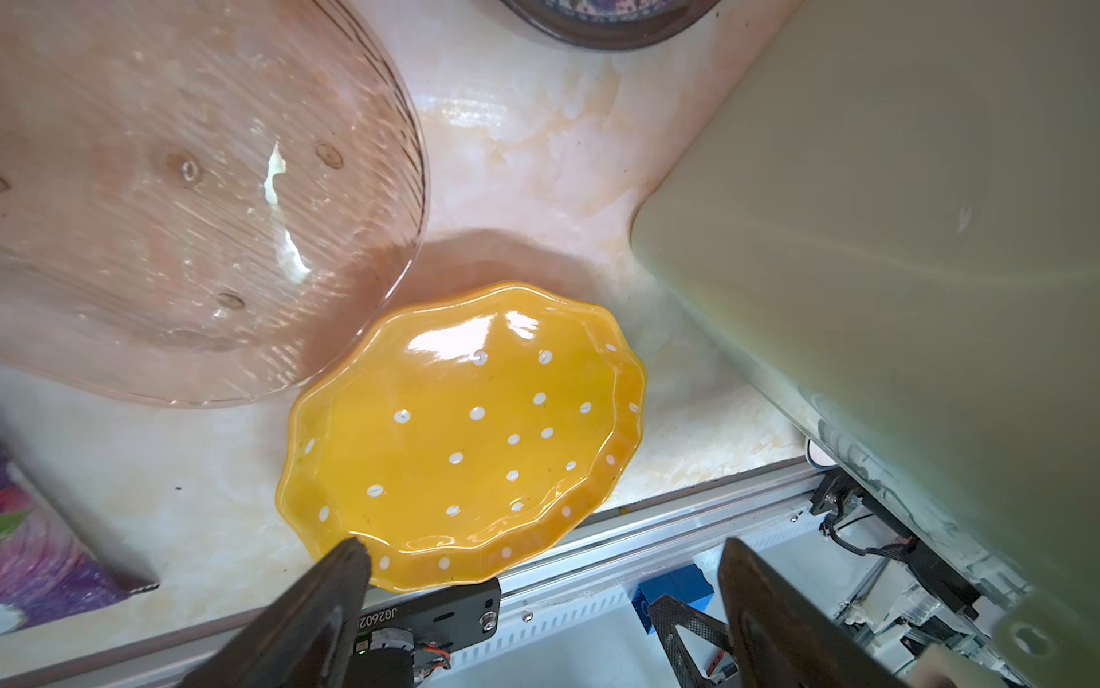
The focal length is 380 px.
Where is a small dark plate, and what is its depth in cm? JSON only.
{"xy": [601, 24], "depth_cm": 14.4}
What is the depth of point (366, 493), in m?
0.208
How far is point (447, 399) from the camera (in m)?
0.199
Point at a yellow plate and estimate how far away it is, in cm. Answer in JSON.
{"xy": [467, 436], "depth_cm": 21.5}
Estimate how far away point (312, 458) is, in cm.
17.6
